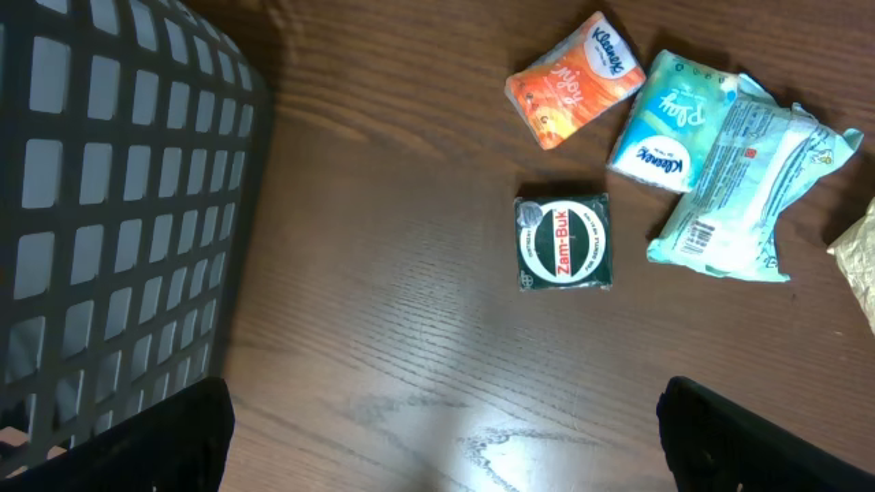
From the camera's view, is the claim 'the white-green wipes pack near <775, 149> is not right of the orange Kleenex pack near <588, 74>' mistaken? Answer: Yes.
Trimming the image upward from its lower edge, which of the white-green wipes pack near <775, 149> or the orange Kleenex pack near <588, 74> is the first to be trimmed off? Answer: The white-green wipes pack.
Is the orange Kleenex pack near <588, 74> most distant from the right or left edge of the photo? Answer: Left.
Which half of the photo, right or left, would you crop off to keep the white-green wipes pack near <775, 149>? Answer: Left.
